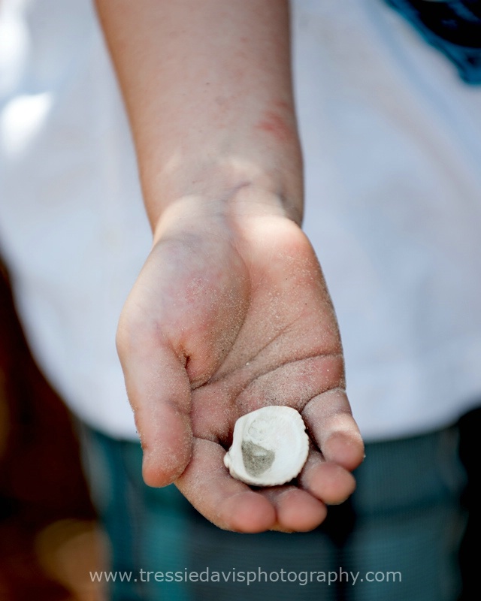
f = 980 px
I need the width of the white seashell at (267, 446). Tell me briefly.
About 2.7 centimeters.
